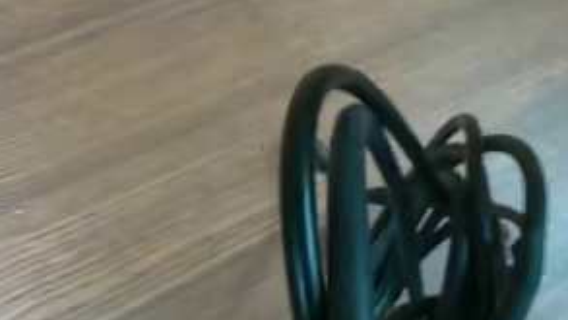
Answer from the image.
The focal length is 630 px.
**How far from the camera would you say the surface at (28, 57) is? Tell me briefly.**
It's about 10.1 in away.

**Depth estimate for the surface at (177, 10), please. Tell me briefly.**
Approximately 10.9 in.

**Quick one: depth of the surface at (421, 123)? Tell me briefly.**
Depth: 11.2 in.

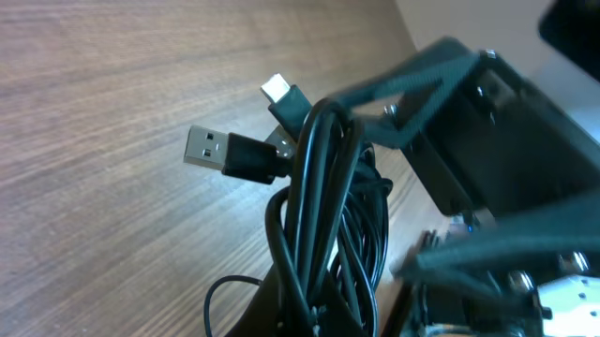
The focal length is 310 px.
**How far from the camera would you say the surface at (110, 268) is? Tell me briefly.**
It's about 8.2 in away.

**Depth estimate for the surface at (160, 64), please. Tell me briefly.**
Approximately 10.8 in.

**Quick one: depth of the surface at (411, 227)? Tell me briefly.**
Depth: 21.0 in.

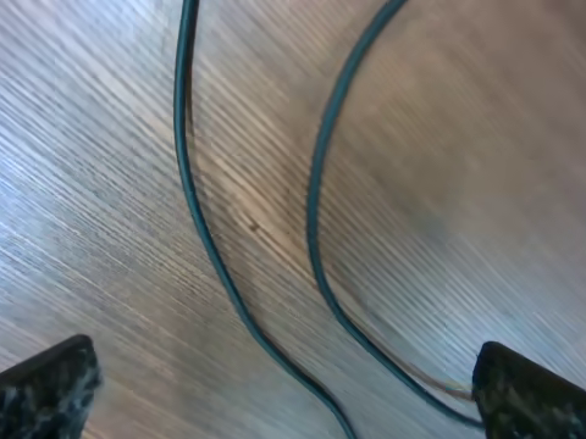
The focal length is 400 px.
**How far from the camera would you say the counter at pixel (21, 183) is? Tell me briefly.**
It's about 5.8 in away.

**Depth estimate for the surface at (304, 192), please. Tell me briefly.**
Approximately 6.2 in.

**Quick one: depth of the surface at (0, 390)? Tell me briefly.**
Depth: 2.6 in.

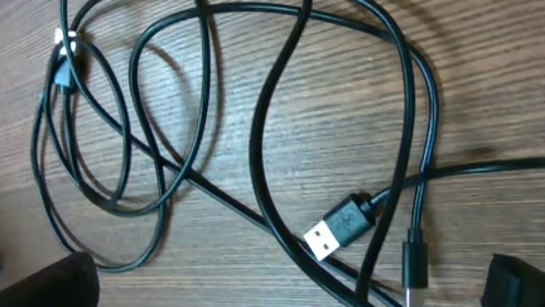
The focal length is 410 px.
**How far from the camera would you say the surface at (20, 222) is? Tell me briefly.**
It's about 10.6 in away.

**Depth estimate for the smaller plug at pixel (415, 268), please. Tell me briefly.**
Approximately 5.7 in.

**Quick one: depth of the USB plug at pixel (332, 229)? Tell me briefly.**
Depth: 6.4 in.

